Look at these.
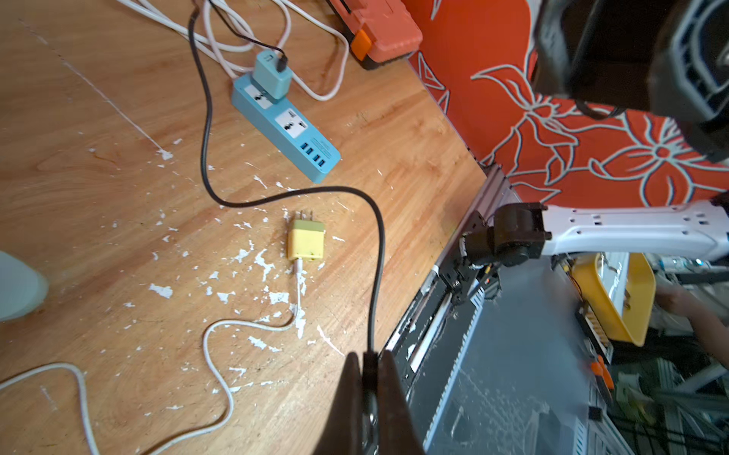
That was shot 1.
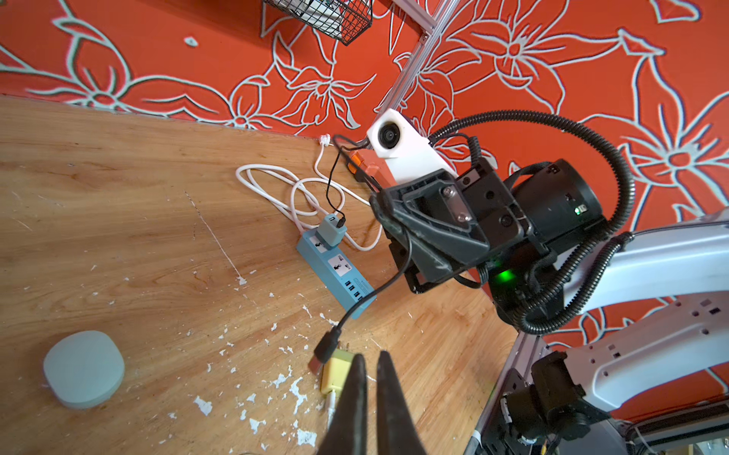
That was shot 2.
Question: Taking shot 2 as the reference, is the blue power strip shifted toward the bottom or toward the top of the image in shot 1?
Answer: Toward the top

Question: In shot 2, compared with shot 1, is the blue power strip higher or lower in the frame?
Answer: Lower

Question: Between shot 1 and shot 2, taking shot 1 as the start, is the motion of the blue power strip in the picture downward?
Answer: Yes

